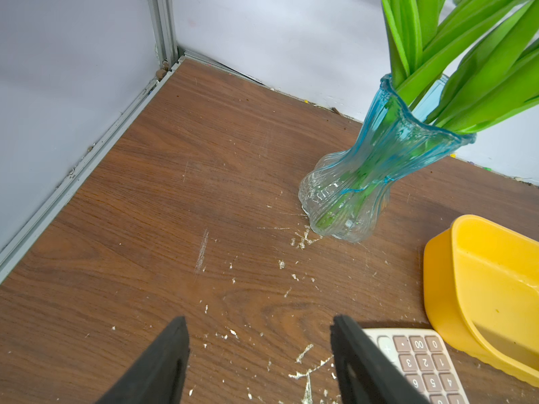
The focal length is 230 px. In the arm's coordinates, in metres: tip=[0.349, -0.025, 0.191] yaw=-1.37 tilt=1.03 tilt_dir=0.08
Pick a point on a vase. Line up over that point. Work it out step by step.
Vase: pixel (345, 196)
Where the gripper would land: (225, 340)
Offset right in the picture ≈ 0.119 m
Offset up in the picture ≈ 0.131 m
Picture right, in the arm's axes = (cos(yaw), sin(yaw)) = (cos(-1.37), sin(-1.37)) = (0.199, -0.980)
Picture up, in the arm's axes = (-sin(yaw), cos(yaw)) = (0.980, 0.199)
Move = offset right × picture right + offset up × picture up = 0.119 × (0.199, -0.980) + 0.131 × (0.980, 0.199) = (0.152, -0.091) m
Target = tip + move = (0.349, -0.025) + (0.152, -0.091) = (0.501, -0.116) m
Distance to move = √(0.152² + (-0.091)²) = 0.177 m
Lined up to begin with (within 0.02 m)? 0.177 ≥ 0.02, so no
